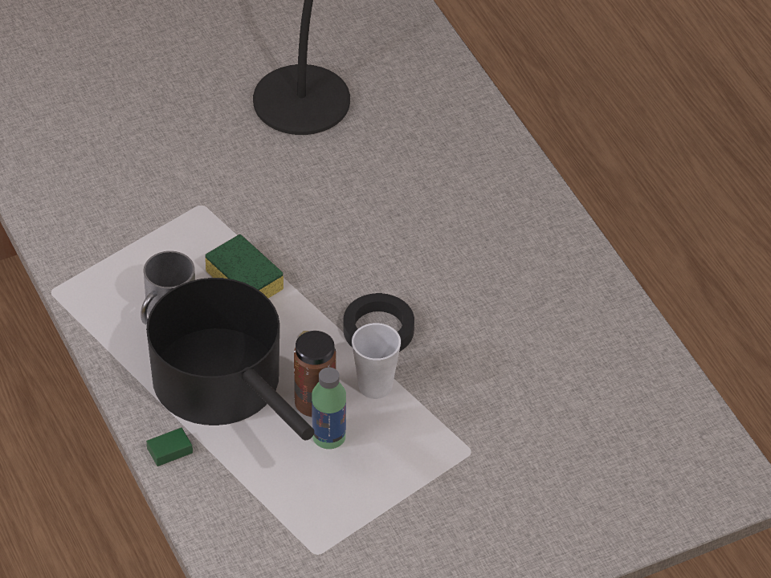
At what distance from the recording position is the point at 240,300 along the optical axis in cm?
404.6

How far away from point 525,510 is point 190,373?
564 millimetres

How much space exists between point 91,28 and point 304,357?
0.954 metres

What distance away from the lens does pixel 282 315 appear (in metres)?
4.128

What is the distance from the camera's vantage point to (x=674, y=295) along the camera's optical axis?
5.213m

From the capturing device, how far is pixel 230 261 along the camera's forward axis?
13.620 feet

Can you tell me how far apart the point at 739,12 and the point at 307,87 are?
1627 millimetres

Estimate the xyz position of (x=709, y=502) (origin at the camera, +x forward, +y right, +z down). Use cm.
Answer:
(389.5, 47.8, 31.6)

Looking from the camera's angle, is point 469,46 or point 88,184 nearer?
point 88,184

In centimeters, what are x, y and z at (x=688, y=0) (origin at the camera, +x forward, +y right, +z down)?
(579.7, 66.5, -63.4)

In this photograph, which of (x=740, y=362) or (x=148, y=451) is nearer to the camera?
(x=148, y=451)

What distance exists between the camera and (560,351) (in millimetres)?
4088

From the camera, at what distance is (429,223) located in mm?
4267

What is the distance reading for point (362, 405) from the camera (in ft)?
13.151

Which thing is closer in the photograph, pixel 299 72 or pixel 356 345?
pixel 356 345

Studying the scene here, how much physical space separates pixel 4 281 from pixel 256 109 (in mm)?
998

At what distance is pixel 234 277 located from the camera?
412.9 centimetres
